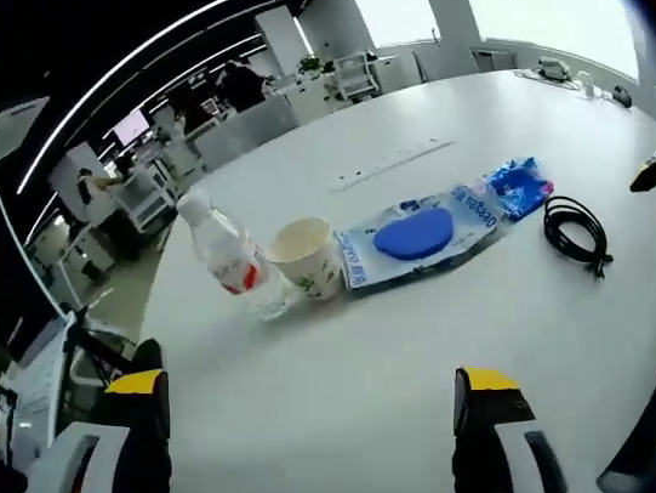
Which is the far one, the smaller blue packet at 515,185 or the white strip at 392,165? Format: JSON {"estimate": "white strip"}
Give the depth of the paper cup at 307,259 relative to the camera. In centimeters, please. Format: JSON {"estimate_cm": 24.9}
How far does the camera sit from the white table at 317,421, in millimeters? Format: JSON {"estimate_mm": 196}
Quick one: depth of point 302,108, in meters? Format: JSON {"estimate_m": 2.805}
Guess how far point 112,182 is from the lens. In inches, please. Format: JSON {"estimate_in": 78.6}
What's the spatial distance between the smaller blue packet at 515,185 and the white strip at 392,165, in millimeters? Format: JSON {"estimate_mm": 242}
